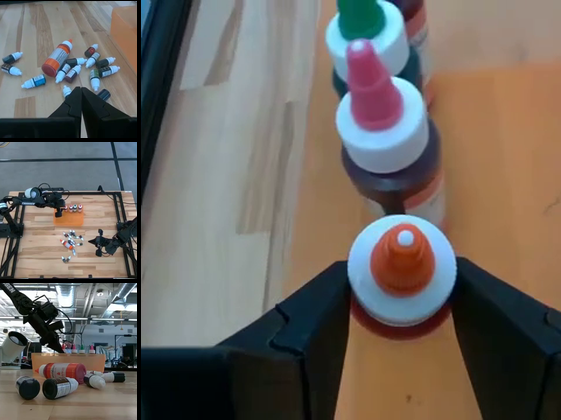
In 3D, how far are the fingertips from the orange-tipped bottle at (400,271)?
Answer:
2.6 cm
